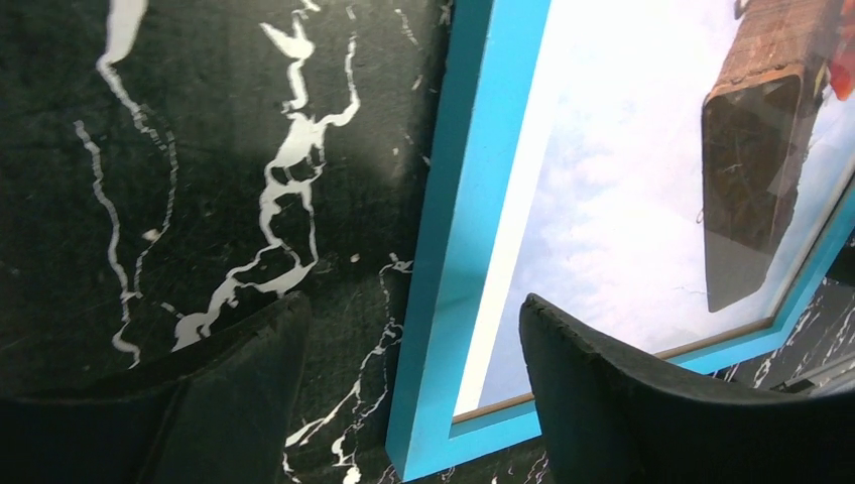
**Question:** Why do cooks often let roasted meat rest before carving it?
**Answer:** Resting helps the meat hold on to more of its juices when it is cut.

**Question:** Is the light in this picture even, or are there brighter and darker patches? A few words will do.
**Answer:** Uneven, with brighter and darker patches.

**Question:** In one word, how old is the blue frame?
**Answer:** Unknown

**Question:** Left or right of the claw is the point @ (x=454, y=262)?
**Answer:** right

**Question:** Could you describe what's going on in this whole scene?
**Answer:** A blue-edged frame with a pale, glossy panel lies on a black surface with white marble-like veins. Two dark gripper fingers reach in from the bottom edge, and a brown and dark shape shows at the upper right of the panel.

